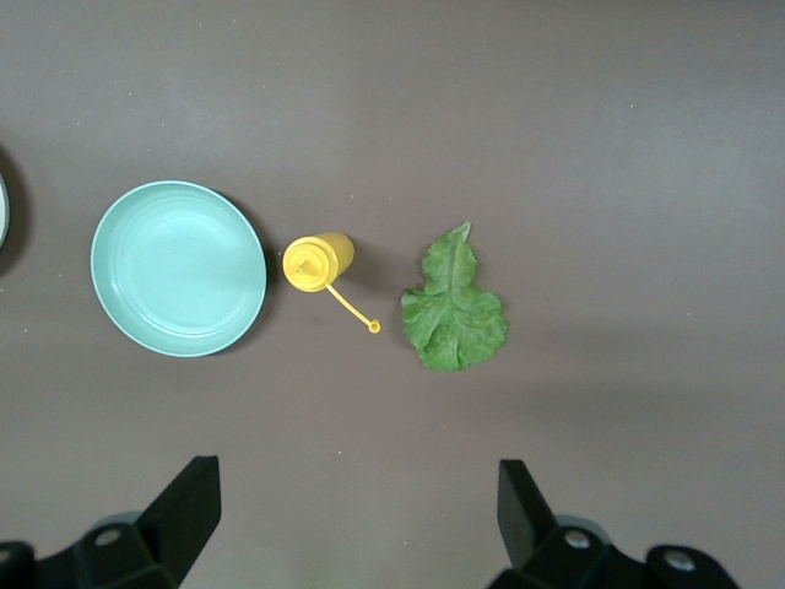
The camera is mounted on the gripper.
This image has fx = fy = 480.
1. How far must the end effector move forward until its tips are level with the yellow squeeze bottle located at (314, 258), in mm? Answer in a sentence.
In the gripper's forward direction, the gap from the tips to the yellow squeeze bottle located at (314, 258) measures 240 mm.
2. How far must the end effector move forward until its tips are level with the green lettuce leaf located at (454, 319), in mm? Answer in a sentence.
In the gripper's forward direction, the gap from the tips to the green lettuce leaf located at (454, 319) measures 382 mm.
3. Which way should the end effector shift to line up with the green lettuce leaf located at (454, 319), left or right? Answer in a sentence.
From the hand's current position, the green lettuce leaf located at (454, 319) is to the right.
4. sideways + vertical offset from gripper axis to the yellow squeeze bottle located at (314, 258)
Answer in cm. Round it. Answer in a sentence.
Move the gripper 5 cm to the left and 6 cm up.
